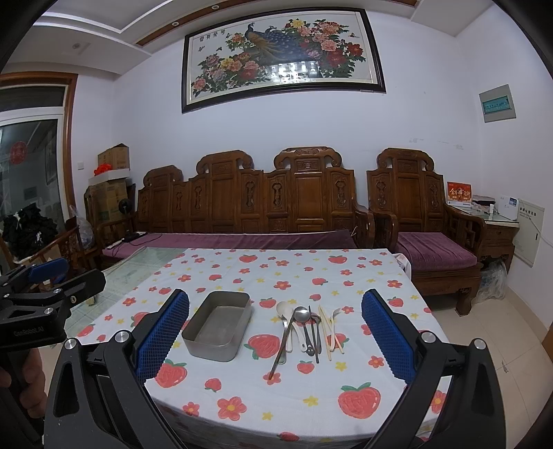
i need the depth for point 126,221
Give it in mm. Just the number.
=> 1781
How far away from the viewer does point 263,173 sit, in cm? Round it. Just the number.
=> 164
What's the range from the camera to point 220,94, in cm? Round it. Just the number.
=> 154
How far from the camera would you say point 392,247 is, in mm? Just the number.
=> 974
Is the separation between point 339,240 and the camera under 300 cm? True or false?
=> True
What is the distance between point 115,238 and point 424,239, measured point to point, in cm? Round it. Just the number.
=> 256
